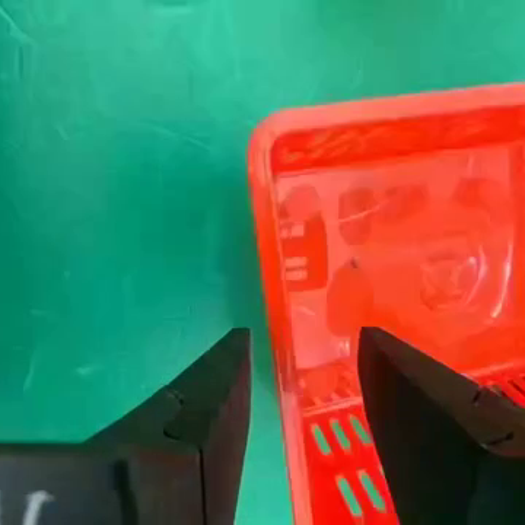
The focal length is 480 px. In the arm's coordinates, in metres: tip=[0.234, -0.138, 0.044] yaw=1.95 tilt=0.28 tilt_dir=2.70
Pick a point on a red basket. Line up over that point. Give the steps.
Red basket: at (492, 218)
Spot straight below the gripper: (267, 303)
Gap right in the image ≈ 0.073 m
Gap up in the image ≈ 0.026 m
Image right, in the arm's axes = (cos(yaw), sin(yaw)) = (cos(1.95), sin(1.95)) = (-0.370, 0.929)
Image up, in the arm's axes = (-sin(yaw), cos(yaw)) = (-0.929, -0.370)
Move = gap right × image right + gap up × image up = 0.073 × (-0.370, 0.929) + 0.026 × (-0.929, -0.370) = (-0.051, 0.058) m
Goal = tip + move = (0.234, -0.138) + (-0.051, 0.058) = (0.183, -0.080) m
Distance to move = √((-0.051)² + 0.058²) = 0.077 m
Lined up before the move (within 0.02 m)? 0.077 ≥ 0.02, so no
